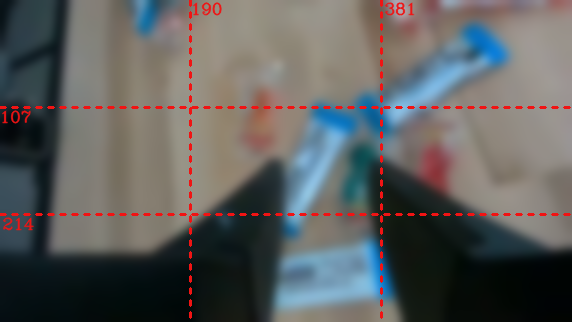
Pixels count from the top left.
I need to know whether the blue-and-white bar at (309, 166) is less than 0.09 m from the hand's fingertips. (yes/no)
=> No.
